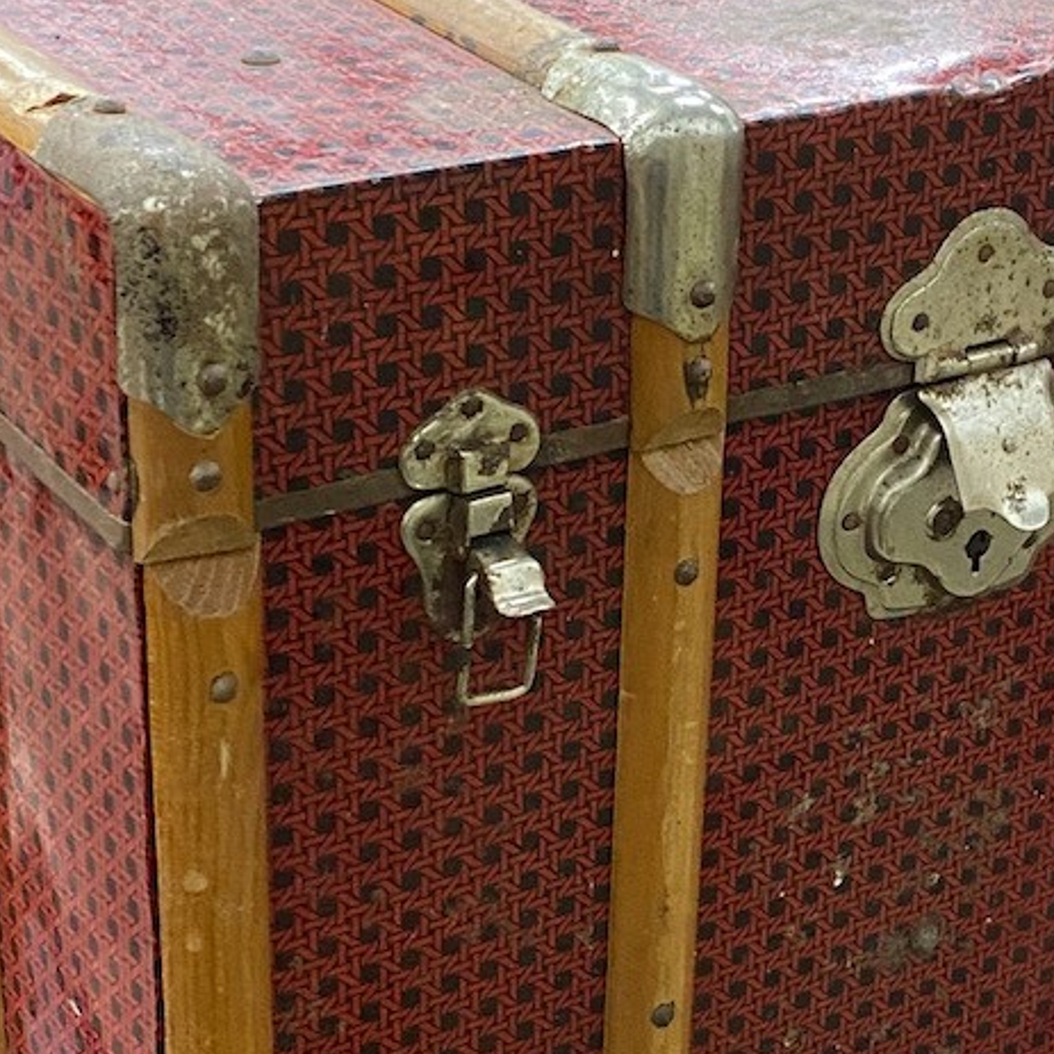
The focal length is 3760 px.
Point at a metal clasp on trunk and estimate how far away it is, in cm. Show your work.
Position in the image: (966, 429)
Edge pixels: (909, 615), (1023, 221)
Apparent span = √((1023 − 909)² + (615 − 221)²) = 410 px
Actual span ≈ 14.8 cm
Depth = focal length × actual span ÷ apparent span = 3760 × 14.8 ÷ 410 = 135.7 cm
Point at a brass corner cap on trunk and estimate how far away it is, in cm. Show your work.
Position in the image: (167, 258)
Edge pixels: (114, 103), (228, 417)
Apparent span = √((228 − 114)² + (417 − 103)²) = 334 px
Actual span ≈ 10.5 cm
Depth = focal length × actual span ÷ apparent span = 3760 × 10.5 ÷ 334 = 118.2 cm
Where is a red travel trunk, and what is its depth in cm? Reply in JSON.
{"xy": [554, 520], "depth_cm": 128.6}
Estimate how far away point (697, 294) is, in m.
1.274
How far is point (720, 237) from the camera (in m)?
1.270
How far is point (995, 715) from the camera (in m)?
1.427
